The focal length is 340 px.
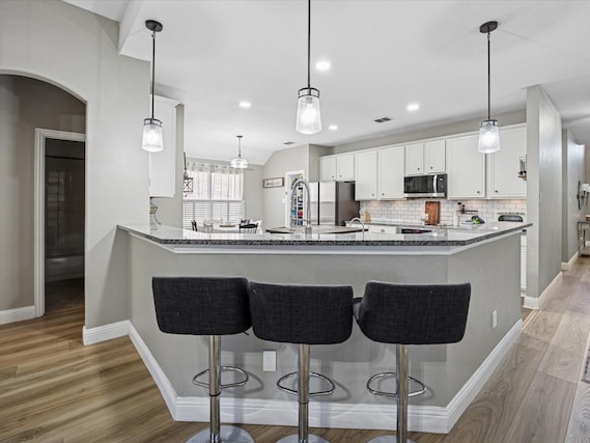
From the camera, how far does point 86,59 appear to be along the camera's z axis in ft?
9.51

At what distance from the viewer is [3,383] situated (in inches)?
89.5

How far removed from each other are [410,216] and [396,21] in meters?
4.09

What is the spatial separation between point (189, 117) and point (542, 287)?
5444 millimetres

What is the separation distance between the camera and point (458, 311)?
4.33 feet

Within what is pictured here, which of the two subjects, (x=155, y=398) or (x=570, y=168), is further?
(x=570, y=168)

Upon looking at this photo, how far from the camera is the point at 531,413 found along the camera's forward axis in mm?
1931

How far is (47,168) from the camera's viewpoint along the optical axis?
181 inches

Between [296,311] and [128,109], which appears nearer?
[296,311]

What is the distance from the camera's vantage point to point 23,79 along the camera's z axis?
3.36 metres

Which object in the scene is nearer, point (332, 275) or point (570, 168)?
point (332, 275)

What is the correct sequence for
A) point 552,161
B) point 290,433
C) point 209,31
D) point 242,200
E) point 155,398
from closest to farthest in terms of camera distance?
point 290,433 → point 155,398 → point 209,31 → point 552,161 → point 242,200

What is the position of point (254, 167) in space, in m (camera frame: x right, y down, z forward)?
(-1.03, -1.38, 8.75)

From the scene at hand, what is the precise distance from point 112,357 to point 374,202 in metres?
5.25

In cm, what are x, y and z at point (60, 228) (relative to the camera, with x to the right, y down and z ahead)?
(-327, 10, 485)

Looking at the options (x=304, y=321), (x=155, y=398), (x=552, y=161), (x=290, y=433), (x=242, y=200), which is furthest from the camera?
(x=242, y=200)

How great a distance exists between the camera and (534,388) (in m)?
2.19

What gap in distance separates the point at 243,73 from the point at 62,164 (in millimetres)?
2982

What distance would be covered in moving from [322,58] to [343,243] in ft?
7.30

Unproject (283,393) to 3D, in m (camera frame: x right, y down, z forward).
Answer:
(-0.06, 0.94, 1.86)

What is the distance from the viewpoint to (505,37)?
272cm

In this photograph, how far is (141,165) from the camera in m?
3.20

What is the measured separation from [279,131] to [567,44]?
4252mm
